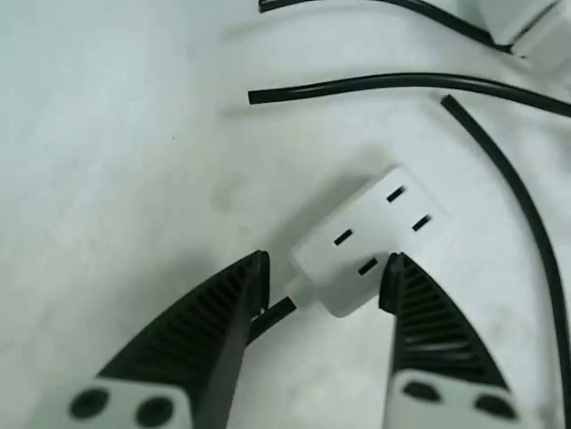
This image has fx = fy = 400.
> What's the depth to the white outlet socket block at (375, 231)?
The camera is 156 mm from the white outlet socket block at (375, 231).
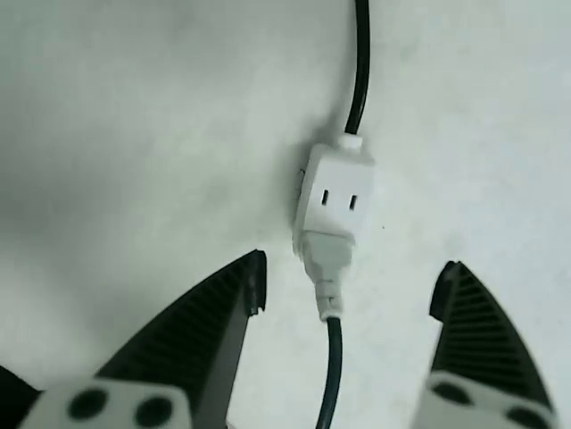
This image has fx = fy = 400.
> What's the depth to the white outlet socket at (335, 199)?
The camera is 177 mm from the white outlet socket at (335, 199).
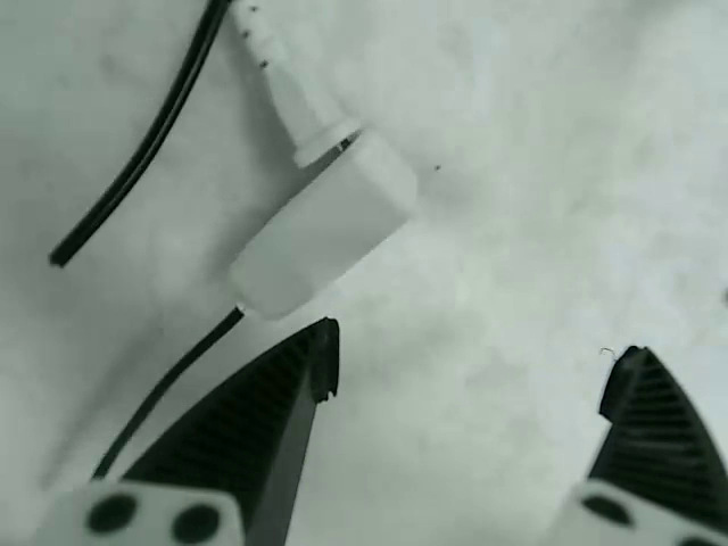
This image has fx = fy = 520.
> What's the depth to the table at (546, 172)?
The camera is 147 mm from the table at (546, 172).
